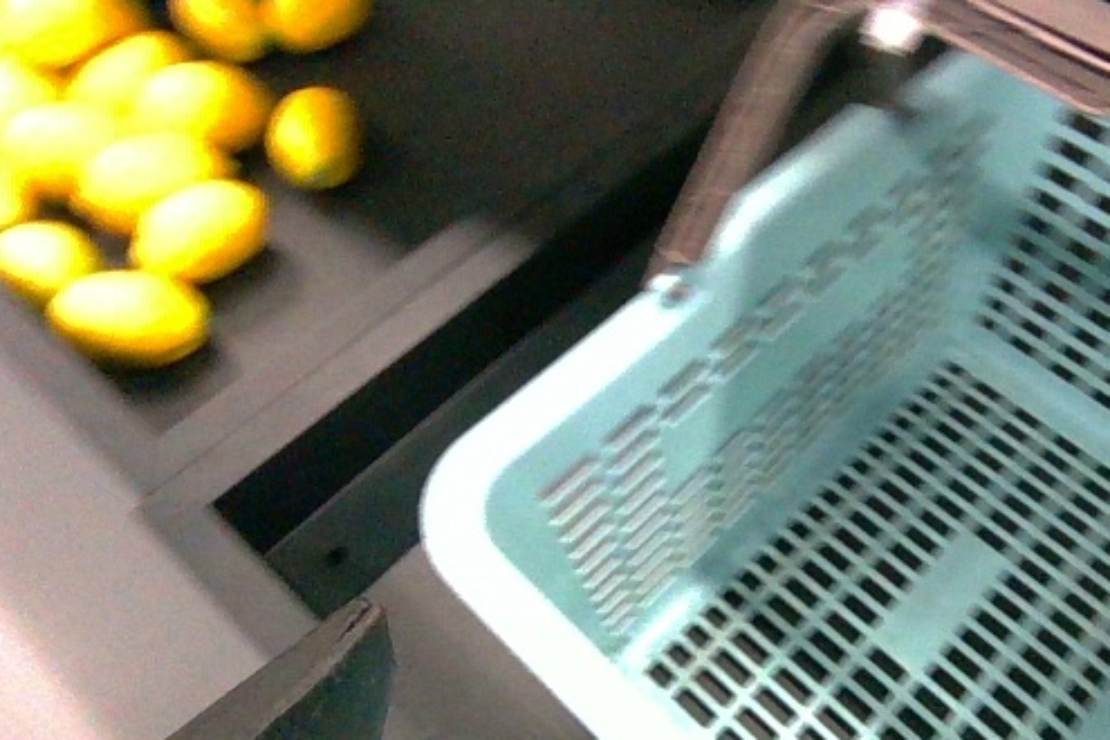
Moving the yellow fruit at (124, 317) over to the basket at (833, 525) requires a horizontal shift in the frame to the right.
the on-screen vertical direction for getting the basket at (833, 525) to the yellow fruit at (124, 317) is up
